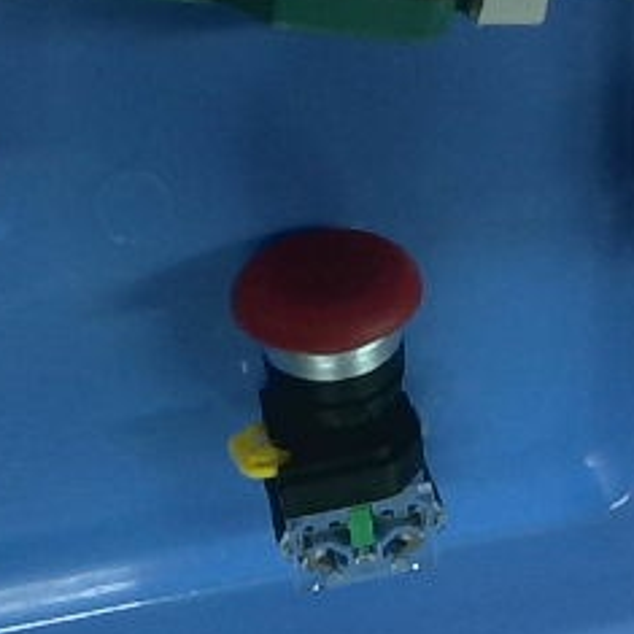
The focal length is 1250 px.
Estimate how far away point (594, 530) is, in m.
0.317
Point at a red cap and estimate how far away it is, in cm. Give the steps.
Pixel: (327, 290)
Opposite edges: (233, 291), (422, 291)
Size in the image = 422 - 233 = 189 px
Actual size ≈ 3.7 cm
Depth = focal length * actual size / size in the image = 1250 * 3.7 / 189 = 24.5 cm
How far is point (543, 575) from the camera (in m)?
0.312
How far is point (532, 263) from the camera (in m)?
0.280
